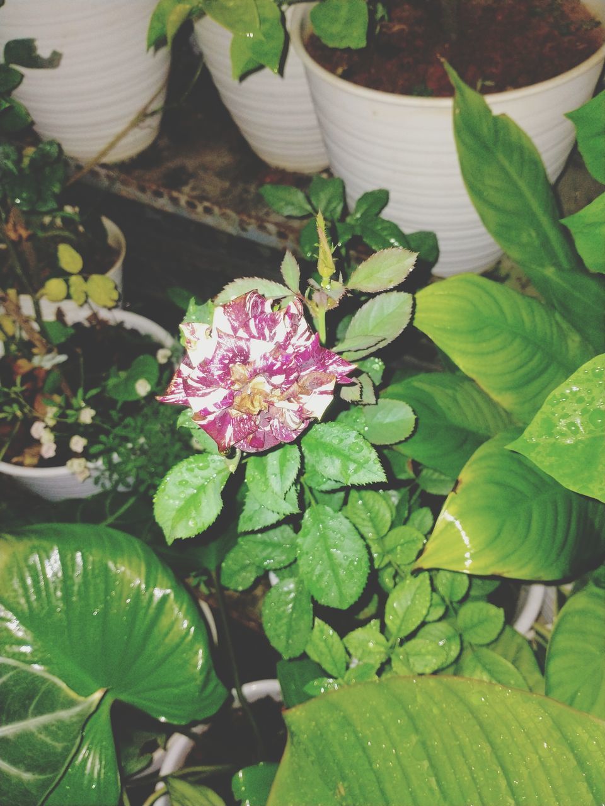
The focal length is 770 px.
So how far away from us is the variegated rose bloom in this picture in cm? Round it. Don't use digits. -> Twenty-nine centimetres
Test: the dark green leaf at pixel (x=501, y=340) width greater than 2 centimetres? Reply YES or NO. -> YES
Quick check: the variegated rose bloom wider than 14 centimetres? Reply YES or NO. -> NO
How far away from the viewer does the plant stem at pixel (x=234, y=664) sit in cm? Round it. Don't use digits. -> Forty-six centimetres
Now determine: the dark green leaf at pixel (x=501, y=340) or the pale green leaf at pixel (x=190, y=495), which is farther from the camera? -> The dark green leaf
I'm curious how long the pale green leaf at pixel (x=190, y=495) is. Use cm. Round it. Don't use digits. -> Four centimetres
